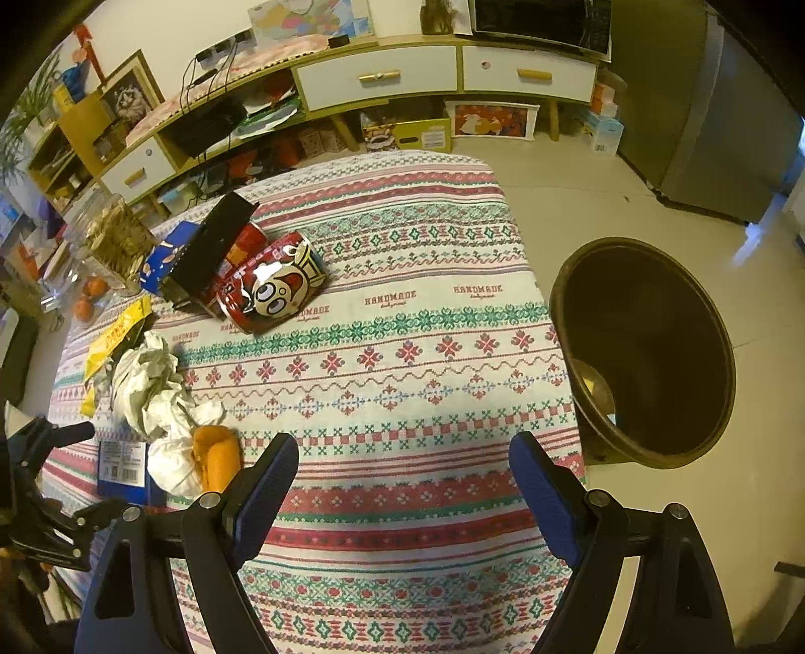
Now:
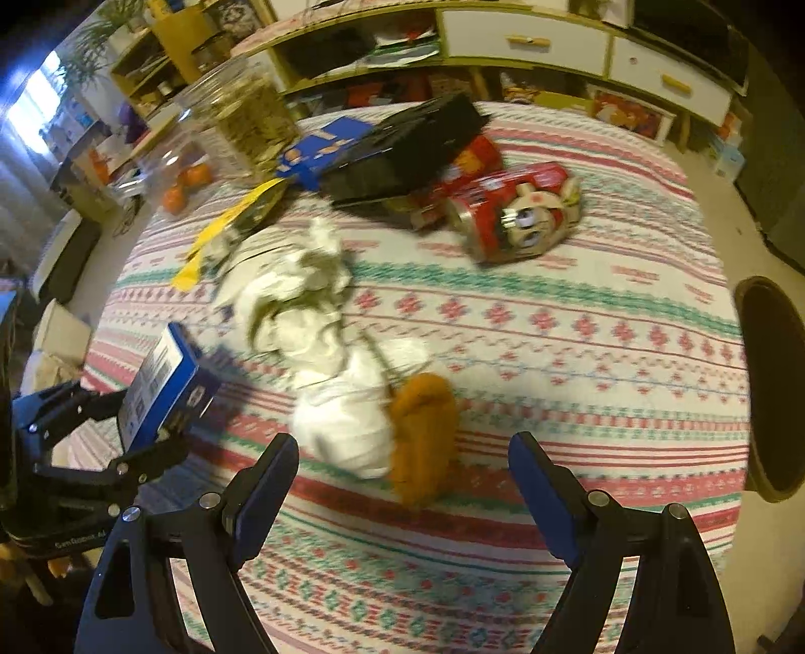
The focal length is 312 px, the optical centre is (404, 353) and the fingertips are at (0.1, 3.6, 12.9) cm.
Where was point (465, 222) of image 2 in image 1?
[224, 310]
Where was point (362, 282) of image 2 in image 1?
[189, 365]
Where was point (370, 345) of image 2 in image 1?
[183, 410]
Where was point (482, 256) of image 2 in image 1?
[246, 330]
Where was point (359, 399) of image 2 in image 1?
[172, 447]
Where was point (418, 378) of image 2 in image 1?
[201, 428]
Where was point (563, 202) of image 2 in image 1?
[298, 265]
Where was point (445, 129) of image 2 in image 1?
[215, 233]
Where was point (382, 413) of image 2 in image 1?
[183, 455]
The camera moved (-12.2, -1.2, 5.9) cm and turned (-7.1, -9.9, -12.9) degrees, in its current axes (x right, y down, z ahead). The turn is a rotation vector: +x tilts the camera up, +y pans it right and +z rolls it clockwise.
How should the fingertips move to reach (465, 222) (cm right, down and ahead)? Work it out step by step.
Same point in image 1: (224, 310)
Lens distortion: too large to triangulate
Estimated depth ≈ 16.2 cm
Right of the camera ≈ 3.4 cm
Down from the camera ≈ -7.4 cm
Offset = (right, down, depth) - fingertips = (3.4, -7.4, 16.2) - (0.1, 3.6, 12.9) = (3.3, -11.0, 3.3) cm
Is that point where the fingertips would close? no
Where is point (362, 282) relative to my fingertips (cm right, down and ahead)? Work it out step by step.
Same point in image 1: (189, 365)
Lens distortion: too large to triangulate
Estimated depth ≈ 20.6 cm
Right of the camera ≈ -2.9 cm
Down from the camera ≈ -4.8 cm
Offset = (right, down, depth) - fingertips = (-2.9, -4.8, 20.6) - (0.1, 3.6, 12.9) = (-3.0, -8.4, 7.7) cm
Is that point where the fingertips would close? no
